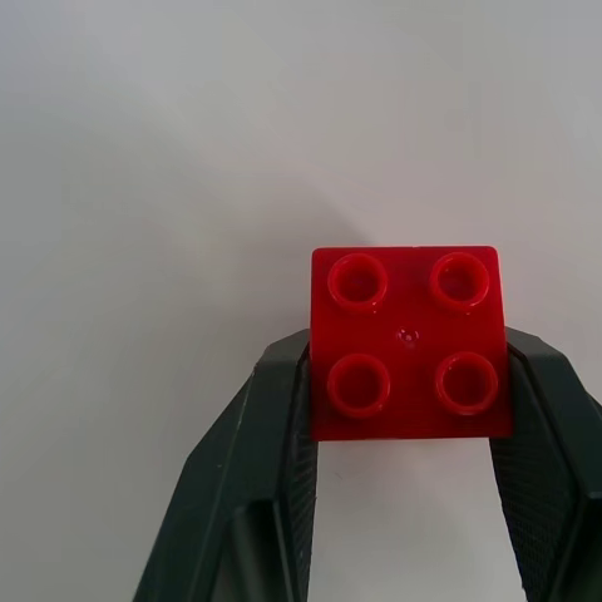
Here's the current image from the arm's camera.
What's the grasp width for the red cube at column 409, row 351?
It's about 31 mm across.
